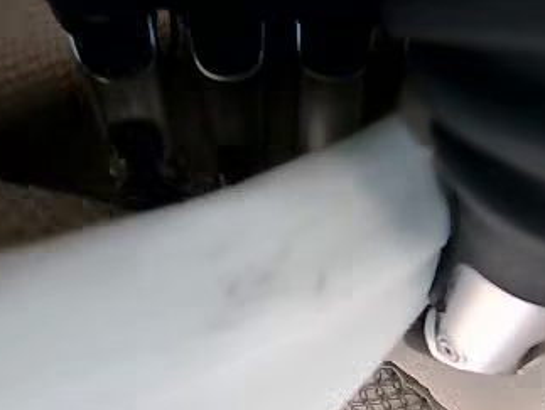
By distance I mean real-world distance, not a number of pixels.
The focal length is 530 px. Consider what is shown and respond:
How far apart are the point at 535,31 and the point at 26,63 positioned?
0.093m

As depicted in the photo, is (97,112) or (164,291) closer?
(164,291)

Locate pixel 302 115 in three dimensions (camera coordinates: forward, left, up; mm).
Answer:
(98, -5, 15)

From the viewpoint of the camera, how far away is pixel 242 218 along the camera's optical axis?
0.270 ft

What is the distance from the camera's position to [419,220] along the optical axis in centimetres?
8.8

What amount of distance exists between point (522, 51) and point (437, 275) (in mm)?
40

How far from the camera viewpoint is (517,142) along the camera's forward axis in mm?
70

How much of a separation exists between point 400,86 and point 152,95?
0.042 m

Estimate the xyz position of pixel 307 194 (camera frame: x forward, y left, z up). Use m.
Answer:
(0.086, -0.006, 0.001)

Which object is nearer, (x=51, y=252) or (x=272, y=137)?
(x=51, y=252)

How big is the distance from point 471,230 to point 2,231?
7.2 centimetres

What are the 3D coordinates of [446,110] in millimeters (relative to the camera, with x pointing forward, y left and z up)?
(76, -23, 12)

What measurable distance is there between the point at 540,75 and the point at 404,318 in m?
0.044

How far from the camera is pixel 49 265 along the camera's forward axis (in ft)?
0.250

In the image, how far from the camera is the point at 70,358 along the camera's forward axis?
7.0 centimetres

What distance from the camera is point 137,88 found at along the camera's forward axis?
0.096 m

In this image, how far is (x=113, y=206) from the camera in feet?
0.304

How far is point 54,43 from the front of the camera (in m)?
0.117

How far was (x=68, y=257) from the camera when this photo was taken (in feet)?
0.253

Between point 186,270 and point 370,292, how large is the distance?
3.0 centimetres
